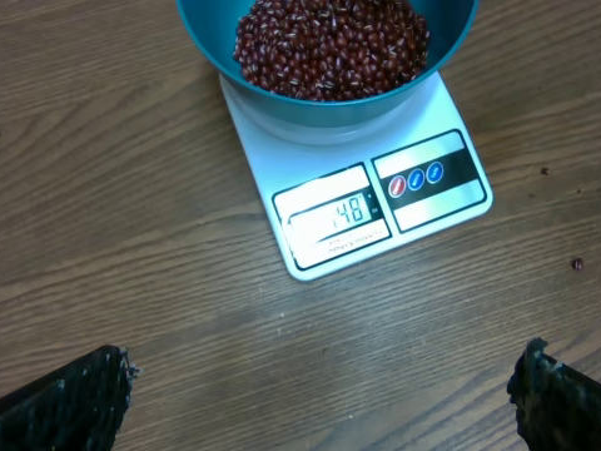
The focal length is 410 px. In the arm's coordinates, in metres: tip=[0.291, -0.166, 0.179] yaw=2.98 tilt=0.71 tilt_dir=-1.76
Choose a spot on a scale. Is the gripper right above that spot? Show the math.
Scale: at (418, 219)
Where the gripper would land: (319, 345)
Gap right in the picture ≈ 0.066 m
Gap up in the picture ≈ 0.084 m
Picture right, in the arm's axes = (cos(yaw), sin(yaw)) = (cos(2.98), sin(2.98)) = (-0.987, 0.161)
Picture up, in the arm's axes = (-sin(yaw), cos(yaw)) = (-0.161, -0.987)
Move = gap right · picture right + gap up · picture up = 0.066 · (-0.987, 0.161) + 0.084 · (-0.161, -0.987) = (-0.079, -0.072) m
Target = tip + move = (0.291, -0.166) + (-0.079, -0.072) = (0.212, -0.238) m
Distance to move = √((-0.079)² + (-0.072)²) = 0.107 m
Lined up (within 0.02 m)? 0.107 ≥ 0.02, so no
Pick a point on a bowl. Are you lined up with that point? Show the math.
Bowl: at (326, 112)
Where the gripper would land: (319, 345)
Gap right in the picture ≈ 0.001 m
Gap up in the picture ≈ 0.121 m
Picture right, in the arm's axes = (cos(yaw), sin(yaw)) = (cos(2.98), sin(2.98)) = (-0.987, 0.161)
Picture up, in the arm's axes = (-sin(yaw), cos(yaw)) = (-0.161, -0.987)
Move = gap right · picture right + gap up · picture up = 0.001 · (-0.987, 0.161) + 0.121 · (-0.161, -0.987) = (-0.020, -0.119) m
Target = tip + move = (0.291, -0.166) + (-0.020, -0.119) = (0.271, -0.285) m
Distance to move = √((-0.020)² + (-0.119)²) = 0.121 m
Lined up (within 0.02 m)? 0.121 ≥ 0.02, so no
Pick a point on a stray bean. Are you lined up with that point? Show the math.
Stray bean: at (576, 262)
Where the gripper would land: (319, 345)
Gap right in the picture ≈ 0.183 m
Gap up in the picture ≈ 0.058 m
Picture right, in the arm's axes = (cos(yaw), sin(yaw)) = (cos(2.98), sin(2.98)) = (-0.987, 0.161)
Picture up, in the arm's axes = (-sin(yaw), cos(yaw)) = (-0.161, -0.987)
Move = gap right · picture right + gap up · picture up = 0.183 · (-0.987, 0.161) + 0.058 · (-0.161, -0.987) = (-0.190, -0.028) m
Target = tip + move = (0.291, -0.166) + (-0.190, -0.028) = (0.101, -0.194) m
Distance to move = √((-0.190)² + (-0.028)²) = 0.192 m
Lined up (within 0.02 m)? 0.192 ≥ 0.02, so no
